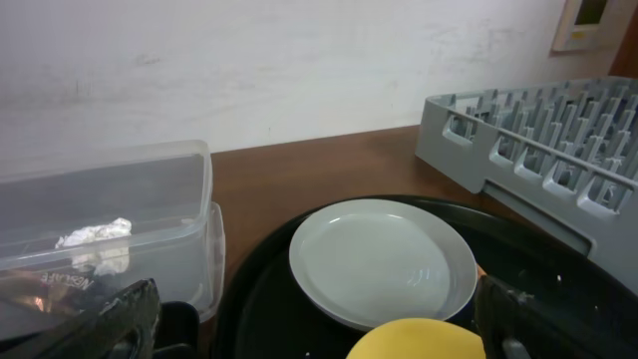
The range from the camera to the spot at pixel 276,206 is 45 centimeters.
From the lens, the spot at pixel 297,33 is about 56 centimeters away.
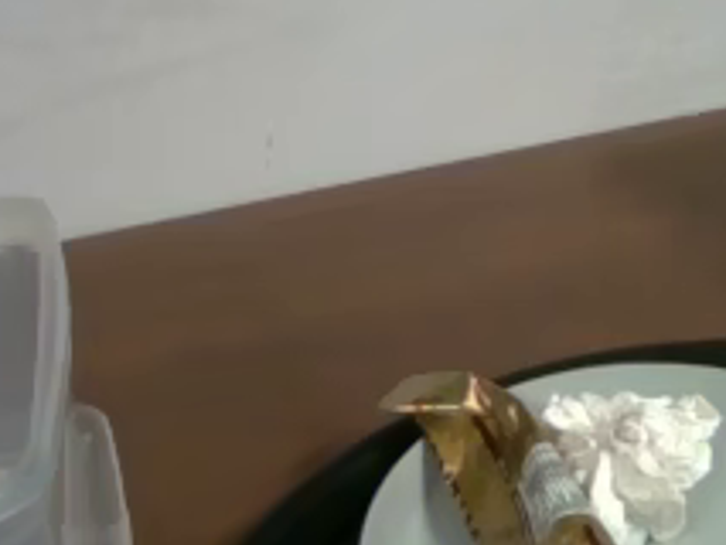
The range from the camera to the spot at pixel 605,499 is 33 centimeters.
From the lens, the spot at pixel 209,335 is about 52 centimeters away.
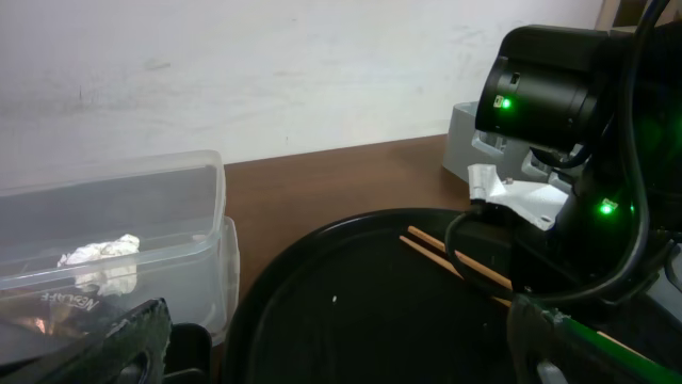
The range from the camera to the spot at pixel 160,307 is 9 centimeters.
From the lens, the spot at pixel 285,300 is about 33 centimeters away.
